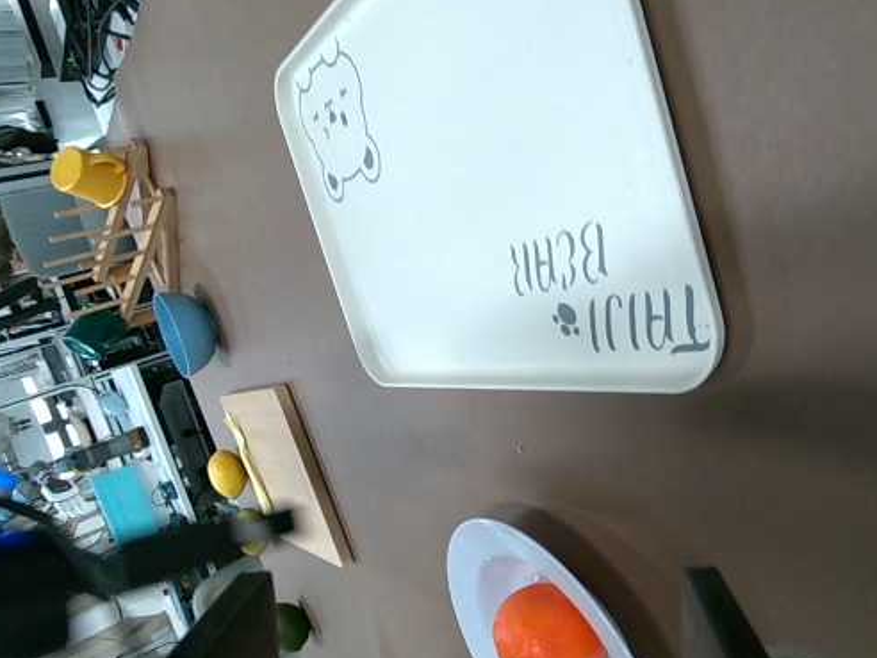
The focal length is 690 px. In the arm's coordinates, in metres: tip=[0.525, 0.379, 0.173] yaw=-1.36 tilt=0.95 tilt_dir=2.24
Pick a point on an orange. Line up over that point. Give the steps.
Orange: pixel (551, 653)
Going straight down, the gripper lands at: (845, 349)
Gap right in the picture ≈ -0.108 m
Gap up in the picture ≈ -0.242 m
Picture right, in the arm's axes = (cos(yaw), sin(yaw)) = (cos(-1.36), sin(-1.36)) = (0.209, -0.978)
Picture up, in the arm's axes = (-sin(yaw), cos(yaw)) = (0.978, 0.209)
Move = gap right · picture right + gap up · picture up = -0.108 · (0.209, -0.978) + (-0.242) · (0.978, 0.209) = (-0.259, 0.055) m
Goal = tip + move = (0.525, 0.379) + (-0.259, 0.055) = (0.266, 0.434) m
Distance to move = √((-0.259)² + 0.055²) = 0.265 m
Already lined up (within 0.02 m)? 0.265 ≥ 0.02, so no
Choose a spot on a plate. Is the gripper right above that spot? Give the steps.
Plate: pixel (496, 560)
Going straight down, the gripper lands at: (845, 349)
Gap right in the picture ≈ -0.190 m
Gap up in the picture ≈ -0.243 m
Picture right, in the arm's axes = (cos(yaw), sin(yaw)) = (cos(-1.36), sin(-1.36)) = (0.209, -0.978)
Picture up, in the arm's axes = (-sin(yaw), cos(yaw)) = (0.978, 0.209)
Move = gap right · picture right + gap up · picture up = -0.190 · (0.209, -0.978) + (-0.243) · (0.978, 0.209) = (-0.277, 0.135) m
Goal = tip + move = (0.525, 0.379) + (-0.277, 0.135) = (0.248, 0.514) m
Distance to move = √((-0.277)² + 0.135²) = 0.308 m
Lined up (within 0.02 m)? 0.308 ≥ 0.02, so no
